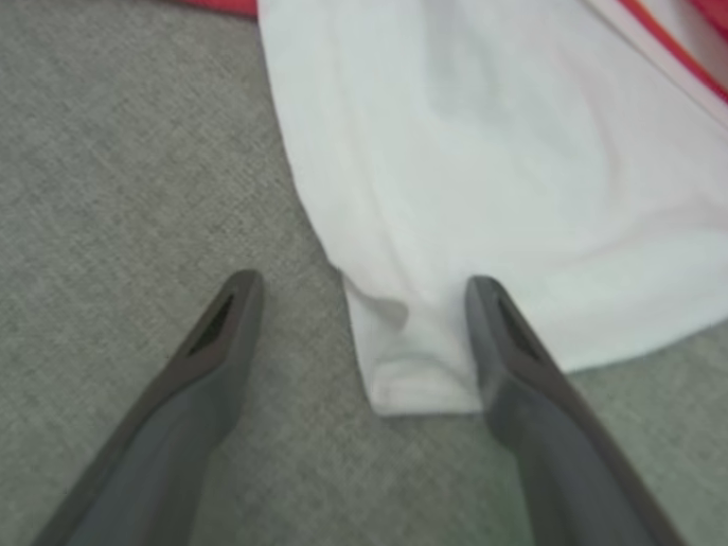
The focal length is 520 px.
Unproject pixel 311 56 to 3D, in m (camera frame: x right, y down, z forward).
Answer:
(-0.012, -0.049, 0.116)

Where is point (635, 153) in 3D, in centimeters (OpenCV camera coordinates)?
(6.1, -2.7, 11.4)

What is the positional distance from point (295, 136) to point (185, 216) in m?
0.028

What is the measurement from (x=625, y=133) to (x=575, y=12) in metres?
0.032

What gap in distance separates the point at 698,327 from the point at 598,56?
6.5cm

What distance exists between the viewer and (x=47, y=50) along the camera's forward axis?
0.117 m

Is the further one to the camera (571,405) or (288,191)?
(288,191)

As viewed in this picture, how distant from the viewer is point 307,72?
11.5 centimetres

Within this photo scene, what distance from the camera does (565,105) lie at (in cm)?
11.4

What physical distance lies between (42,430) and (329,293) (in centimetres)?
5.5

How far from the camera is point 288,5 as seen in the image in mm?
119

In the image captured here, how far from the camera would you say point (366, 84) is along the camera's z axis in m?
0.115

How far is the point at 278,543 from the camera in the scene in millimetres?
84

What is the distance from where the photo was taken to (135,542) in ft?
0.188

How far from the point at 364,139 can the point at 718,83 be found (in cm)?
8.6

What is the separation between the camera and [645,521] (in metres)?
0.062

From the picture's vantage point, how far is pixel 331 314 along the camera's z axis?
9.9 cm

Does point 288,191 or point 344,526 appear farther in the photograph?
point 288,191

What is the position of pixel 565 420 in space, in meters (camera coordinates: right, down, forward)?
(0.029, 0.021, 0.074)

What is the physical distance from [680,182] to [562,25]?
0.148 ft

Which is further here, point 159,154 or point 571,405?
point 159,154
